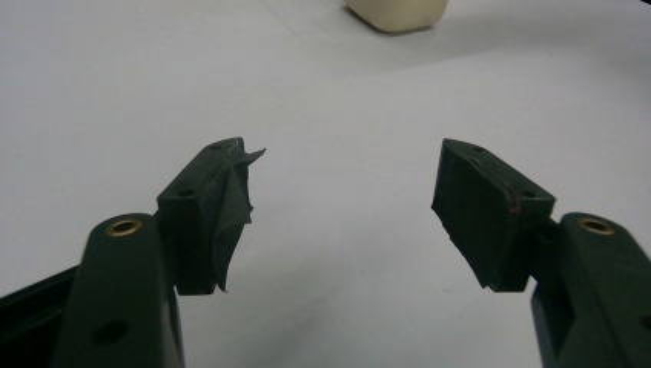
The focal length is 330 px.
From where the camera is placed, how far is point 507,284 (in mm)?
83

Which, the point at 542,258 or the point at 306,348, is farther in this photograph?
the point at 306,348

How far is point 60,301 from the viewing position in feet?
0.21

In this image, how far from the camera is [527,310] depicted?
0.469 ft

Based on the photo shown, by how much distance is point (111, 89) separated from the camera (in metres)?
0.20

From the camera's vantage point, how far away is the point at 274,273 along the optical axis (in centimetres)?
14.0

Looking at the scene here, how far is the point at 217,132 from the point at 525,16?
386mm

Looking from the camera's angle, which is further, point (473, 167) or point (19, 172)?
point (19, 172)

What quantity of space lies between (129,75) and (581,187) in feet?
0.96

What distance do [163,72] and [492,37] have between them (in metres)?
0.30

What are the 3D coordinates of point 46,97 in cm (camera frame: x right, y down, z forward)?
(-16.4, -5.1, 19.4)

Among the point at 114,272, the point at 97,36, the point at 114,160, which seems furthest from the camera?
the point at 97,36

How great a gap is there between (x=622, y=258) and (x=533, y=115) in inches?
8.58

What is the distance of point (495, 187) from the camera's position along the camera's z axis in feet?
0.27

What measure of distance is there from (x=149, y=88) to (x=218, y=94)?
43mm

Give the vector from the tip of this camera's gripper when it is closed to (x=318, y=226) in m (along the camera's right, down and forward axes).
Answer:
(-0.008, 0.025, 0.051)

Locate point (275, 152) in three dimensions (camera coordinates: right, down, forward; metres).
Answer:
(-0.028, -0.018, 0.188)

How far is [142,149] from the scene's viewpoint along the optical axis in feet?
0.58

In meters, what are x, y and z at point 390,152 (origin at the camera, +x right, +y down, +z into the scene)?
(0.039, -0.019, 0.200)

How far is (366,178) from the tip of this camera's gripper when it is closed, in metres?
0.08

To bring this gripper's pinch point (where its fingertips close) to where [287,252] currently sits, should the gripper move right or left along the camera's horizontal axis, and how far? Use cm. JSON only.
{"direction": "left", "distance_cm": 2.1}

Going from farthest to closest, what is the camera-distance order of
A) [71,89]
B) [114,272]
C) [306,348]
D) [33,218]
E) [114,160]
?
[71,89], [114,160], [33,218], [306,348], [114,272]

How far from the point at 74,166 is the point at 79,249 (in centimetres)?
5.0

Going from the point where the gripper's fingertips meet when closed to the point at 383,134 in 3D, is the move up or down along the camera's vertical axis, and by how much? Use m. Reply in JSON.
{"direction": "up", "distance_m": 0.027}

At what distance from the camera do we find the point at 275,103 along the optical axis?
217mm

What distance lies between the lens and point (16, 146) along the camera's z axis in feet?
0.55

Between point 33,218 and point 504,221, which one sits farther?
point 33,218
